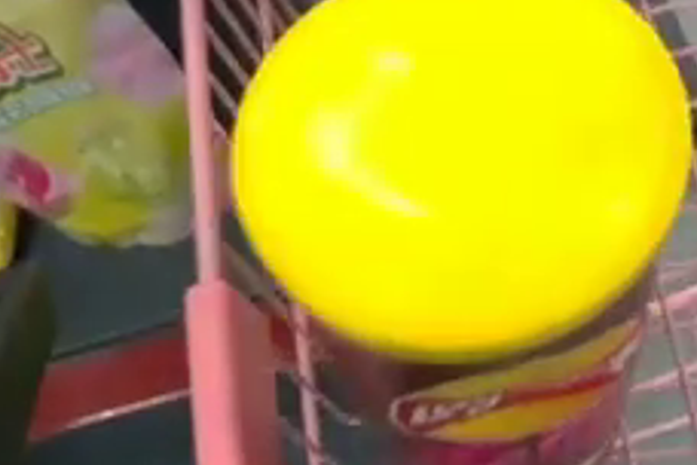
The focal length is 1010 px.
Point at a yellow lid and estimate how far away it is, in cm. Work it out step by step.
Position in the image: (466, 126)
Opposite edges: (233, 157), (689, 157)
Apparent size = 689 − 233 = 456 px
Actual size ≈ 6.7 cm
Distance = focal length × actual size ÷ apparent size = 1010 × 6.7 ÷ 456 = 14.8 cm
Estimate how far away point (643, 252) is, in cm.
14.2
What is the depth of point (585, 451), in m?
0.23
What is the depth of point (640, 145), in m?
0.14
